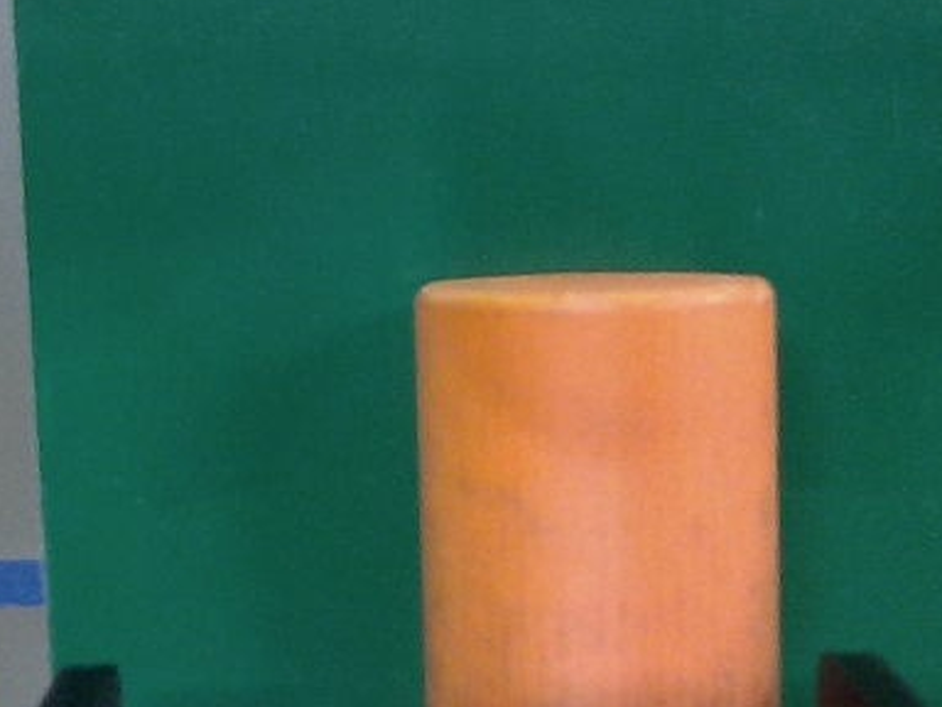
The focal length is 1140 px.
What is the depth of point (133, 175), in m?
0.165
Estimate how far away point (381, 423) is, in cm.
16.8
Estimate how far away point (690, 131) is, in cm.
16.4
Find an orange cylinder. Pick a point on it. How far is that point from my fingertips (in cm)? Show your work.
Where the fingertips would meet: pixel (461, 686), depth ≈ 16.0 cm
Orange cylinder: pixel (599, 408), depth ≈ 13.3 cm
Forward = object depth − fingertip depth = 13.3 − 16.0 = -2.7 cm
Right of the fingertips ≈ 1.4 cm
Down from the fingertips ≈ -4.2 cm
Distance = √(forward² + right² + down²) = √((-2.7)² + 1.4² + (-4.2)²) = 5.2 cm
